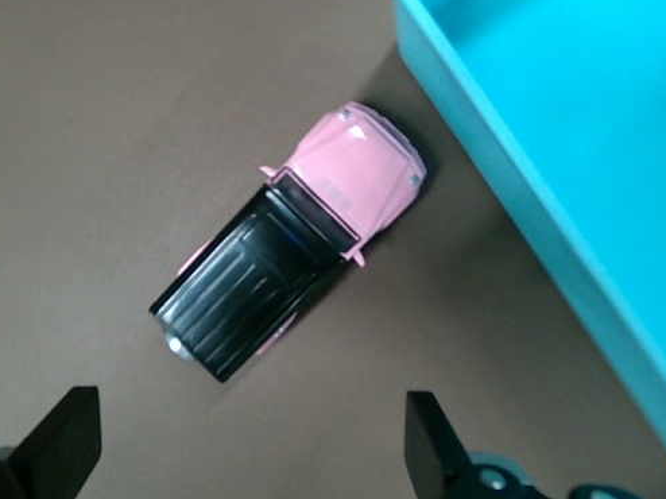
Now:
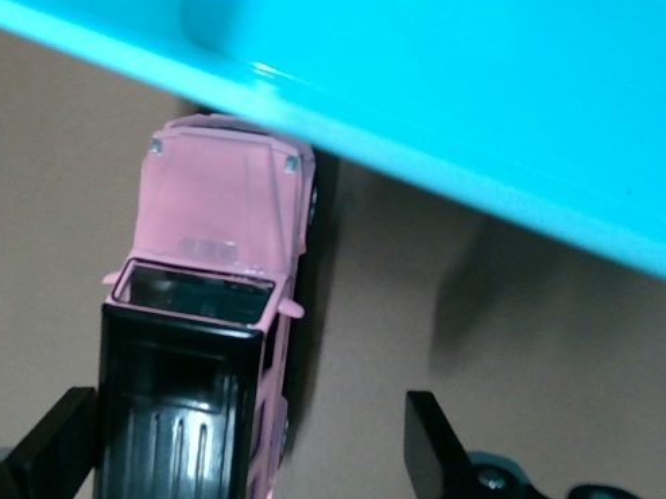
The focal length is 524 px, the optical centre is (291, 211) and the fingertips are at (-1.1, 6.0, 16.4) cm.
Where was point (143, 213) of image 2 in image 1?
[308, 145]
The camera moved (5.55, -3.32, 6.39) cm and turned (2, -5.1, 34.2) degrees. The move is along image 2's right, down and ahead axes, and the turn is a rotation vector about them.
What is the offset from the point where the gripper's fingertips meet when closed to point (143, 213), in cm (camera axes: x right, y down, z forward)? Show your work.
Same point in image 1: (308, 145)
Lens distortion: small
Without the rotation = (308, 145) rotated by (-2, 5.1, -34.2) degrees = (317, 151)
Parallax in x = 317 - 143 = 174 px
Pixels from centre = 317 - 291 = 26 px
Depth = (focal length * move right - pixels from centre * move ahead) / parallax = (524 * 5.55 - 26 * 6.39) / 174 = (2908.2 - 166.14) / 174 = 2742.06 / 174 = 15.8 cm
Right of the camera = (x - centre x) * depth / focal length = (143 - 291) * 15.8 / 524 = -4.5 cm
Down from the camera = (y - centre y) * depth / focal length = (213 - 211) * 15.8 / 524 = 0.1 cm
Offset = (right, down, depth) - fingertips = (-4.5, 0.1, 15.8) - (-1.1, 6.0, 16.4) = (-3.4, -5.9, -0.6) cm
Between the fingers? no
